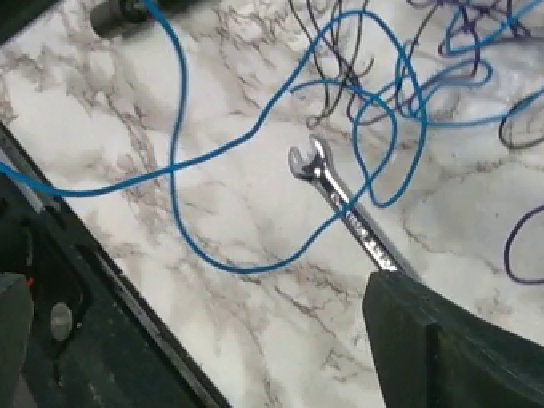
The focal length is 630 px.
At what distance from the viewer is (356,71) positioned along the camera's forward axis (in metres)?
0.344

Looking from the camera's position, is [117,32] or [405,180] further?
[117,32]

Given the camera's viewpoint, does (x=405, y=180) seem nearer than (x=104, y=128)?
Yes

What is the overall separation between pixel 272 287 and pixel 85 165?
0.703 ft

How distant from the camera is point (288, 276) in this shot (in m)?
0.357

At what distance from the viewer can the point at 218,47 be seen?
1.353 feet

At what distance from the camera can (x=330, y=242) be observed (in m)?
0.341

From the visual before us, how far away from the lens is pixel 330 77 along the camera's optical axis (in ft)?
1.158

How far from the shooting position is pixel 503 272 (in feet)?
0.930

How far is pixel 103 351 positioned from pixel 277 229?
179 millimetres

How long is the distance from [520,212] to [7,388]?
0.228 metres

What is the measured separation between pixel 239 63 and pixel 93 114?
0.157 metres

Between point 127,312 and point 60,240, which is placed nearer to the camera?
point 127,312

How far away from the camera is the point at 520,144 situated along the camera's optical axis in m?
0.285

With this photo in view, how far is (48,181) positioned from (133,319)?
6.48 inches

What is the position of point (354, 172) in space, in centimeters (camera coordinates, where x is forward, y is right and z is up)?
(33.7, 4.3, 1.7)

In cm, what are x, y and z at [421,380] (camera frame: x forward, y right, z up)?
(11.2, 2.6, -3.1)

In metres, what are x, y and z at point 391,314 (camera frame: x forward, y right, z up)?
(0.132, 0.024, -0.023)

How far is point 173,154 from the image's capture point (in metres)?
0.429

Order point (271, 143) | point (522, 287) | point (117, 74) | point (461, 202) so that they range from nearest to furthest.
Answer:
point (522, 287), point (461, 202), point (271, 143), point (117, 74)

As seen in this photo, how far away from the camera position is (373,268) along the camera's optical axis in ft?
1.062

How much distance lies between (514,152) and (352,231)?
87 millimetres

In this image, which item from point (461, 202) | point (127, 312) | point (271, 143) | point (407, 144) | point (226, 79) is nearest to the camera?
point (461, 202)
